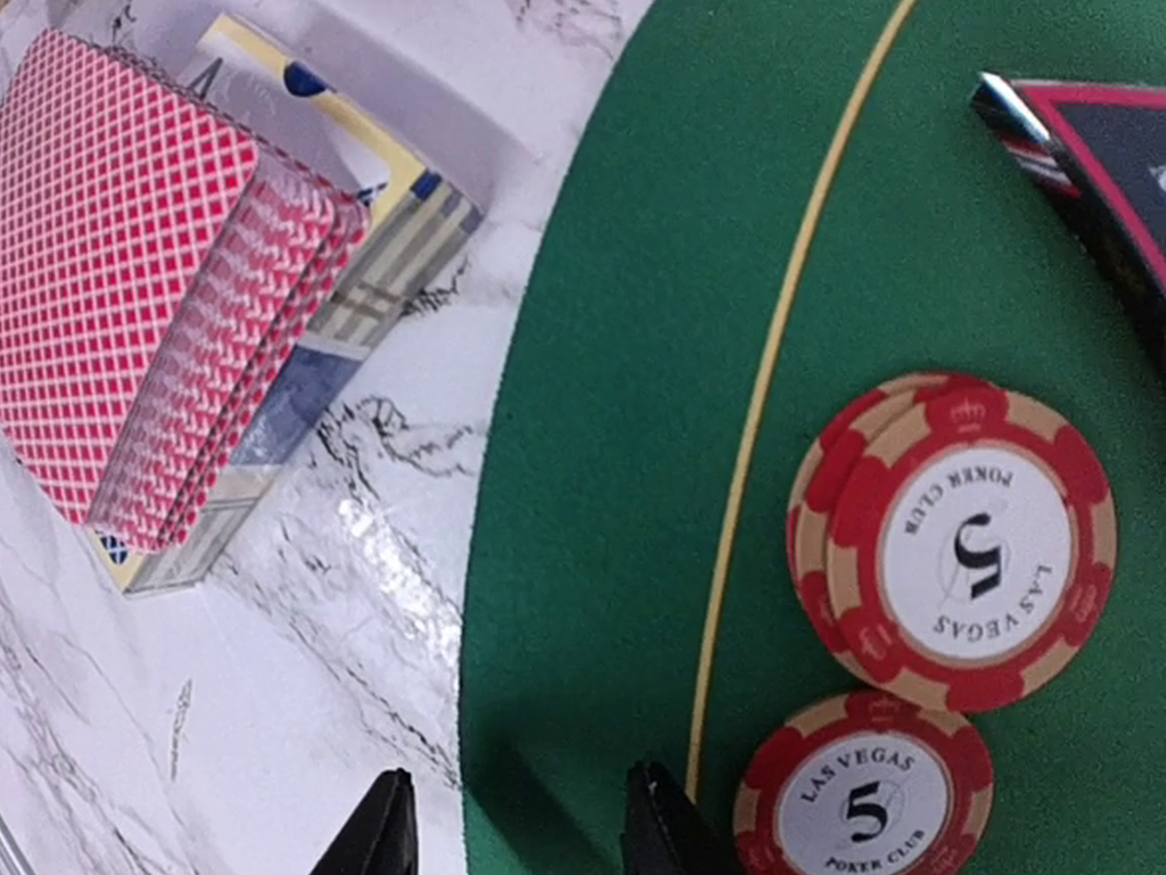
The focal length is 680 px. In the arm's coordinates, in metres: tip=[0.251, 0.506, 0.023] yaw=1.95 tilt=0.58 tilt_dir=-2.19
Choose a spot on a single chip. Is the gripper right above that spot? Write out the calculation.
Single chip: at (863, 802)
Spot straight below the gripper: (537, 782)
Error right in the picture ≈ 0.050 m
Error up in the picture ≈ 0.001 m
Picture right, in the arm's axes = (cos(yaw), sin(yaw)) = (cos(1.95), sin(1.95)) = (-0.370, 0.929)
Picture up, in the arm's axes = (-sin(yaw), cos(yaw)) = (-0.929, -0.370)
Move = error right * picture right + error up * picture up = 0.050 * (-0.370, 0.929) + 0.001 * (-0.929, -0.370) = (-0.019, 0.046) m
Goal = tip + move = (0.251, 0.506) + (-0.019, 0.046) = (0.232, 0.552) m
Distance to move = sqrt((-0.019)^2 + 0.046^2) = 0.050 m
Lined up (within 0.02 m)? 0.050 >= 0.02, so no
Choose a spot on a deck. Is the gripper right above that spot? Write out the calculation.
Deck: at (96, 282)
Spot straight below the gripper: (537, 782)
Error right in the picture ≈ -0.056 m
Error up in the picture ≈ 0.078 m
Picture right, in the arm's axes = (cos(yaw), sin(yaw)) = (cos(1.95), sin(1.95)) = (-0.370, 0.929)
Picture up, in the arm's axes = (-sin(yaw), cos(yaw)) = (-0.929, -0.370)
Move = error right * picture right + error up * picture up = -0.056 * (-0.370, 0.929) + 0.078 * (-0.929, -0.370) = (-0.052, -0.081) m
Goal = tip + move = (0.251, 0.506) + (-0.052, -0.081) = (0.199, 0.425) m
Distance to move = sqrt((-0.052)^2 + (-0.081)^2) = 0.096 m
Lined up (within 0.02 m)? 0.096 >= 0.02, so no
